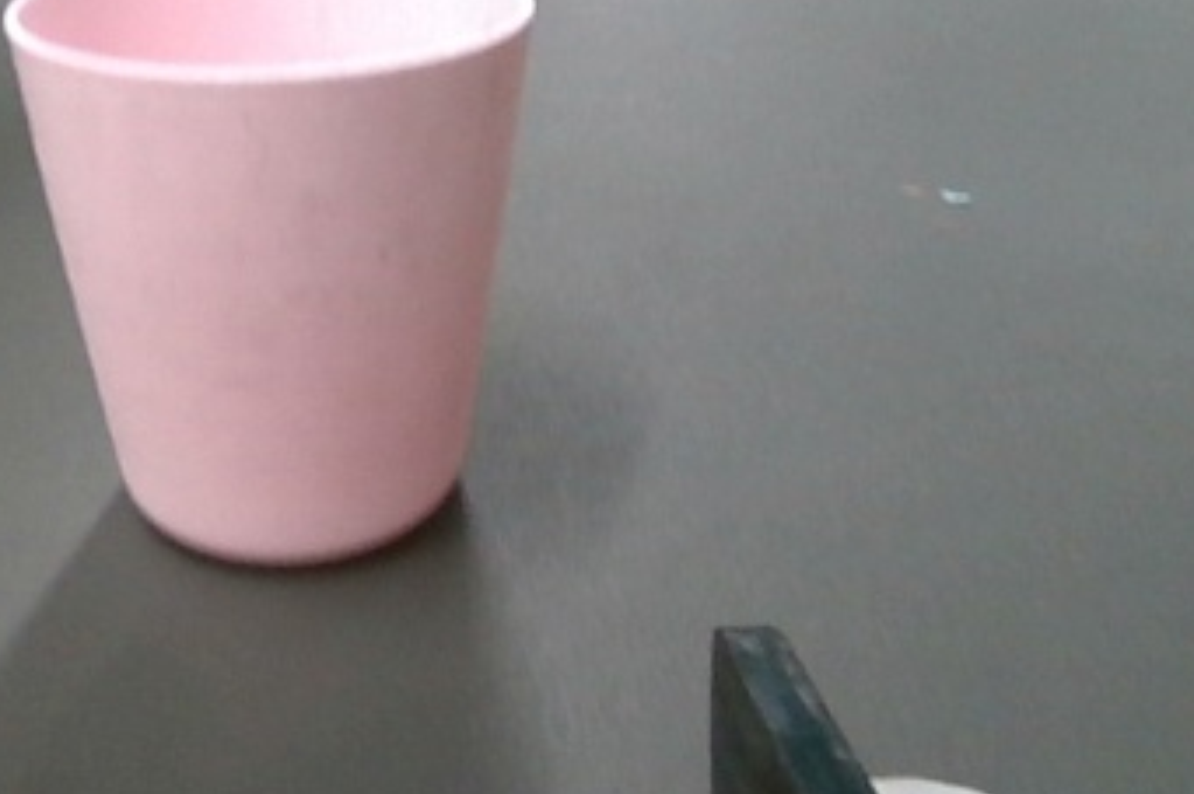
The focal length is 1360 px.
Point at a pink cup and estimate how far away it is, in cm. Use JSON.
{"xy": [271, 120], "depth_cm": 16.8}
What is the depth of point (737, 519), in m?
0.219
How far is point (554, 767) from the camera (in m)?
0.171
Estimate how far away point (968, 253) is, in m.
0.312
